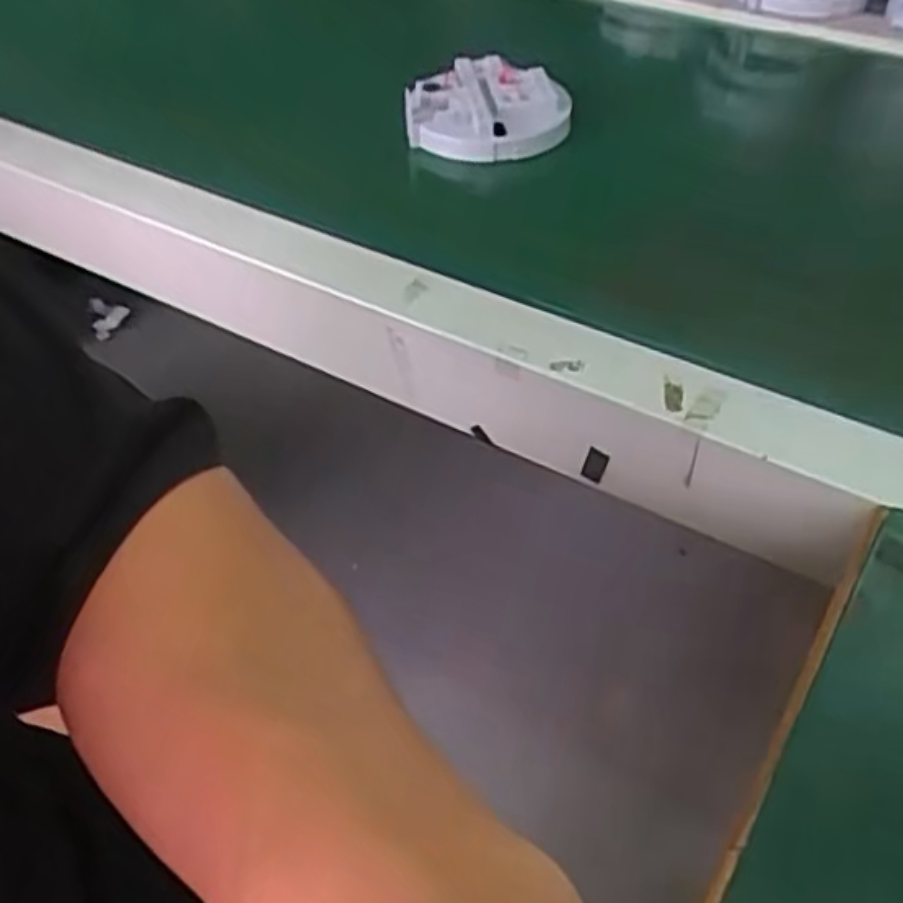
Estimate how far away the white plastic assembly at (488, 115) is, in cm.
57.7
